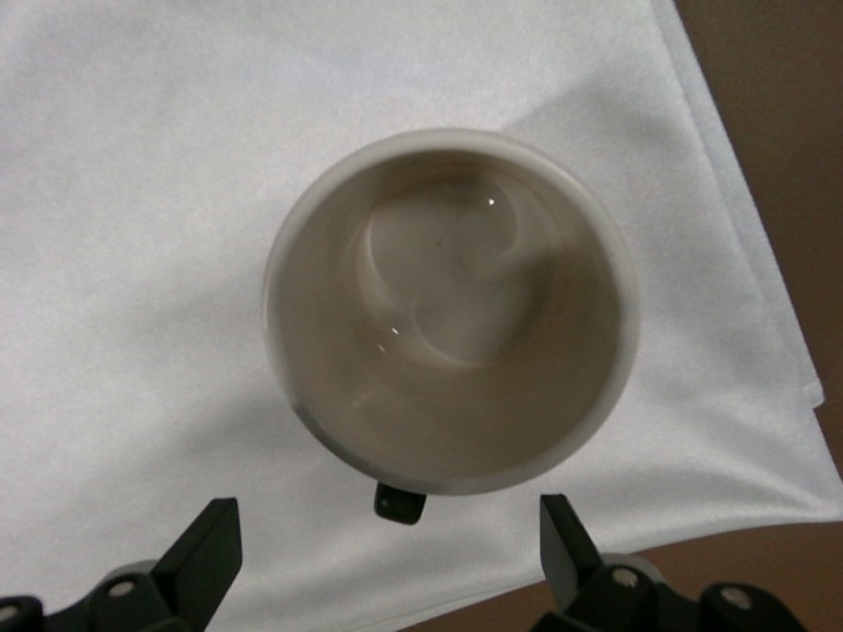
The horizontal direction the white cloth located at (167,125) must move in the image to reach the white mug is right.
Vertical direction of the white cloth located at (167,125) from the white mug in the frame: up
